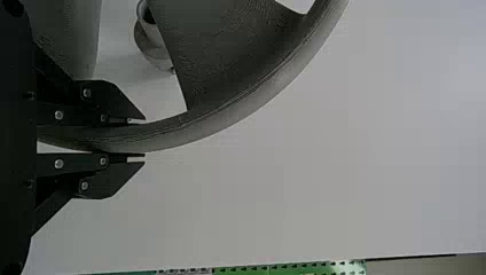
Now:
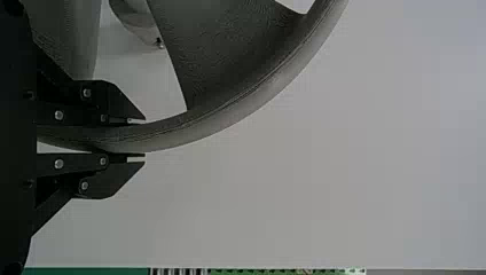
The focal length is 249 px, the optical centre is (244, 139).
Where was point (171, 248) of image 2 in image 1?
[192, 250]
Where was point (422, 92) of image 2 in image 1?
[401, 100]
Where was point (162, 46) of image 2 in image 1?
[175, 72]
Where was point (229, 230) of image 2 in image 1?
[243, 231]
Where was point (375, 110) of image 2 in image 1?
[362, 118]
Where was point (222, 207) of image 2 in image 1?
[236, 211]
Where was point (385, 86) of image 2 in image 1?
[370, 97]
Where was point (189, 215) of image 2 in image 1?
[207, 220]
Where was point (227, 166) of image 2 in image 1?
[238, 174]
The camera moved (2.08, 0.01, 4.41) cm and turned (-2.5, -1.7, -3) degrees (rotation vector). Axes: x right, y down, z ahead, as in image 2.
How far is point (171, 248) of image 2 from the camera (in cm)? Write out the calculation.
Match in image 1: (192, 250)
Lens distortion: small
Corrected for the turn = (192, 250) rotated by (2.5, 1.7, 3) degrees = (195, 234)
Disparity in x = 195 - 171 = 24 px
Pixels from centre = 195 - 244 = -49 px
Depth = (focal length · move right - pixels from centre · move ahead) / disparity = (249 · 2.08 - (-49) · 4.41) / 24 = (517.92 - (-216.09)) / 24 = 734.01 / 24 = 30.6 cm
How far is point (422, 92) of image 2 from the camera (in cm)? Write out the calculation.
Match in image 1: (401, 100)
Lens distortion: small
Corrected for the turn = (401, 100) rotated by (2.5, 1.7, 3) degrees = (415, 97)
Disparity in x = 415 - 422 = -7 px, too small to triangulate
Depth by eye ≈ 34.2 cm
